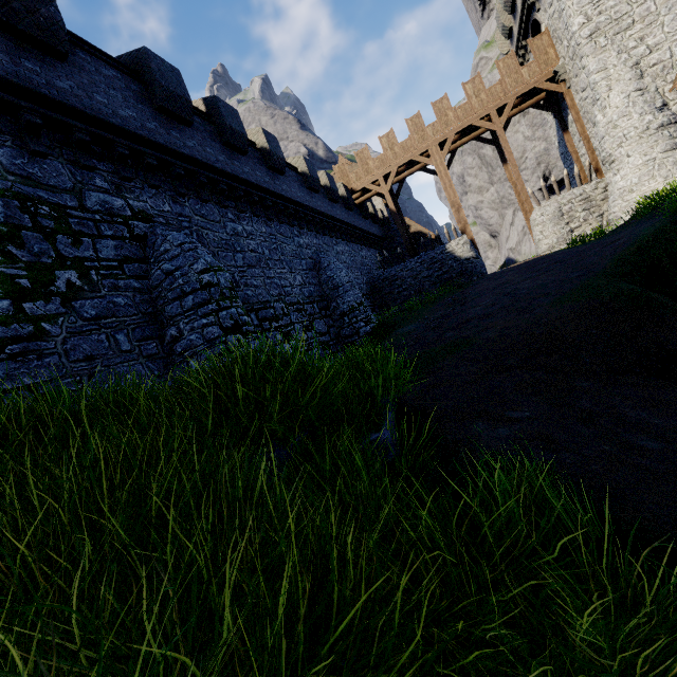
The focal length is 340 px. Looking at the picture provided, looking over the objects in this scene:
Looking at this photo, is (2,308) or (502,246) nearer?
(2,308)

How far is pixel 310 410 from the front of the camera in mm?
3236

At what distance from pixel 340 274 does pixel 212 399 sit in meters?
15.8

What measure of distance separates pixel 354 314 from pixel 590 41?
1799 cm

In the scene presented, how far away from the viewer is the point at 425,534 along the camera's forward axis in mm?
2340

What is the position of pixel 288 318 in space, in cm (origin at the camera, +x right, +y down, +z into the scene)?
(-209, -81, 1409)

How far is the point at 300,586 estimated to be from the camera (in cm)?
144

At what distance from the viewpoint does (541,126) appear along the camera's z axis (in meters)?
42.2

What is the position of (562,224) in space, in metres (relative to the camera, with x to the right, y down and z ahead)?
(13.57, -6.90, 20.53)

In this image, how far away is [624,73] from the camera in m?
16.5

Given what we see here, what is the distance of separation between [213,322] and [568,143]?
2632cm

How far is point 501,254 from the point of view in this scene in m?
57.2

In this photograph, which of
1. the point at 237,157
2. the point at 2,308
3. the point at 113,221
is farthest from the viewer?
the point at 237,157

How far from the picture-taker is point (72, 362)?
21.9ft

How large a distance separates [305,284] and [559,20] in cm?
1992

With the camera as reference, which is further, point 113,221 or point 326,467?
point 113,221

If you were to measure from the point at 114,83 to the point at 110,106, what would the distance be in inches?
40.7

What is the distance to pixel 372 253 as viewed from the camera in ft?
97.7

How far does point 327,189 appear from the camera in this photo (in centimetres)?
2225

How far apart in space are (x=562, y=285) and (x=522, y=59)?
25.3 metres

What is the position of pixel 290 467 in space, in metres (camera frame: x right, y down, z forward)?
(-0.41, 1.11, 2.91)

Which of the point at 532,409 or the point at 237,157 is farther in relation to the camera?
the point at 237,157

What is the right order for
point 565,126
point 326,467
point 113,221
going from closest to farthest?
point 326,467 → point 113,221 → point 565,126
